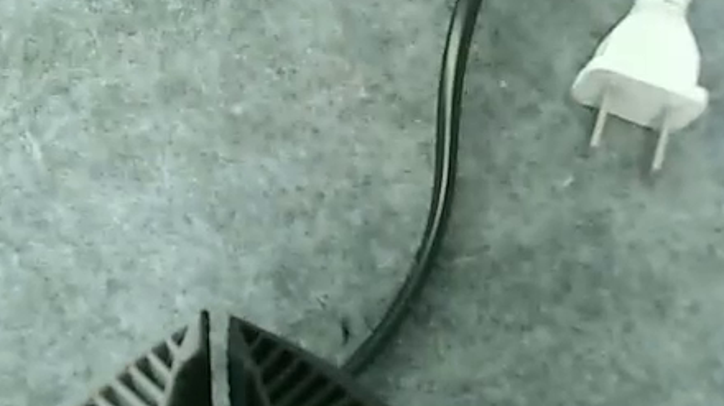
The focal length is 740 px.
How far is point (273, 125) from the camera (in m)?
0.166
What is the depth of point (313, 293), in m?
0.157
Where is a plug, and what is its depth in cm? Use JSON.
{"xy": [642, 74], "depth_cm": 14.7}
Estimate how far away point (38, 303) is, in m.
0.162
